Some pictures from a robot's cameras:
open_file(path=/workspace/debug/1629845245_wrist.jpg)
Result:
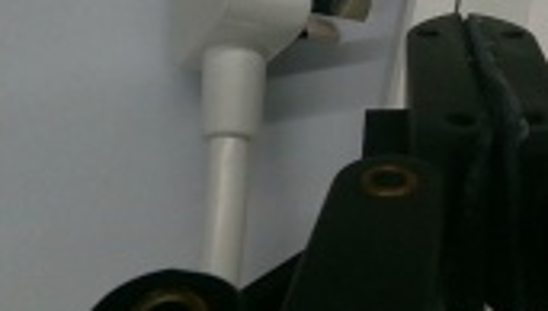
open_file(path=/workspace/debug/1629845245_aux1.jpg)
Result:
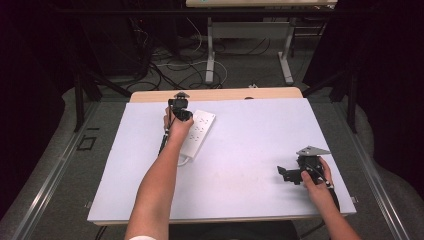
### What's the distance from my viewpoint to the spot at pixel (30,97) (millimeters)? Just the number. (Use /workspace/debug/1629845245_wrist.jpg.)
156

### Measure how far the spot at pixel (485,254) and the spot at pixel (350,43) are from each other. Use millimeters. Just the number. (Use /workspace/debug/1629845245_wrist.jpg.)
81

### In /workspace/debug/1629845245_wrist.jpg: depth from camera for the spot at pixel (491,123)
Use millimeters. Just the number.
82

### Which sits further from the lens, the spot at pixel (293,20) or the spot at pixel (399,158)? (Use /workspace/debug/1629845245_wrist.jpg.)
spot at pixel (293,20)

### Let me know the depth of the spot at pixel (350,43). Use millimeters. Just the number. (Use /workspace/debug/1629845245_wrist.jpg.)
154

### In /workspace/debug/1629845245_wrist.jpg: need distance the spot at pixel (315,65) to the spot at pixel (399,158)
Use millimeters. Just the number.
79

